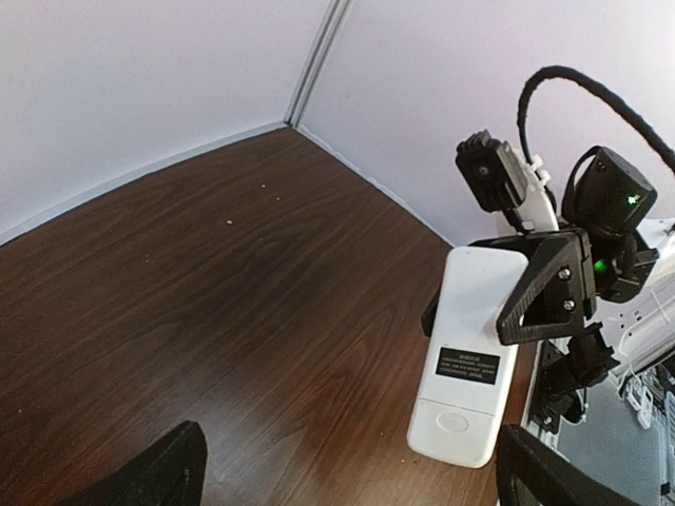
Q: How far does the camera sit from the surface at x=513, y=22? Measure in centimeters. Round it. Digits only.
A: 48
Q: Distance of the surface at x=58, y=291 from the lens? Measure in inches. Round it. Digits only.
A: 13
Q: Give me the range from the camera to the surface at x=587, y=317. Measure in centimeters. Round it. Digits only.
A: 20
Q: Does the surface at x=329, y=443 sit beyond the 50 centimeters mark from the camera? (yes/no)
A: No
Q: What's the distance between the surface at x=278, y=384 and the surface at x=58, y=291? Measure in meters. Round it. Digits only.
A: 0.29
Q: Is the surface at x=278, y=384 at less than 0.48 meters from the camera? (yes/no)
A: Yes
